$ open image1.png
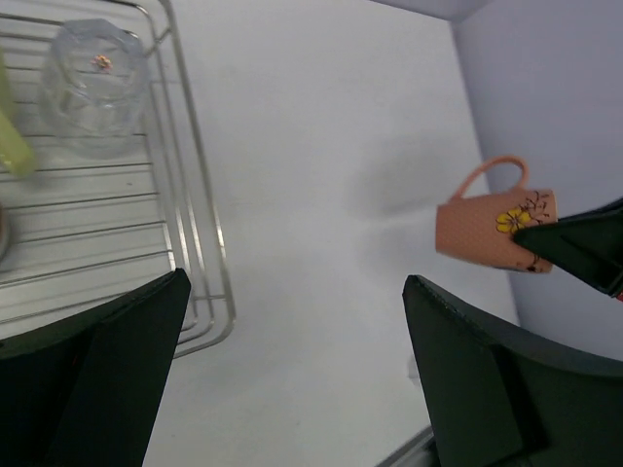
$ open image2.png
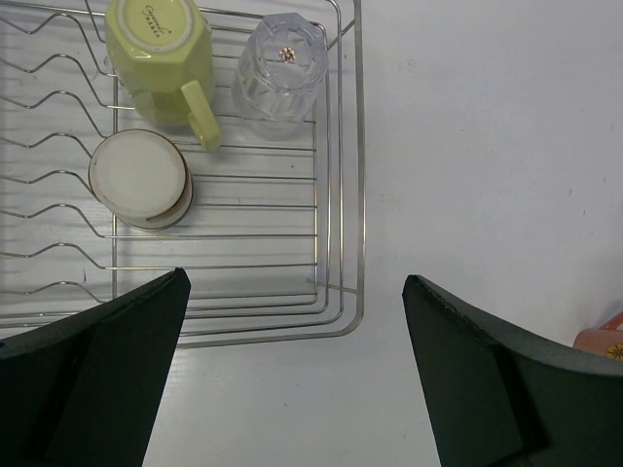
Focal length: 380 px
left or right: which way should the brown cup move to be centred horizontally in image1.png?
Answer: left
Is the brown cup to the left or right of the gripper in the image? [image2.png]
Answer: left
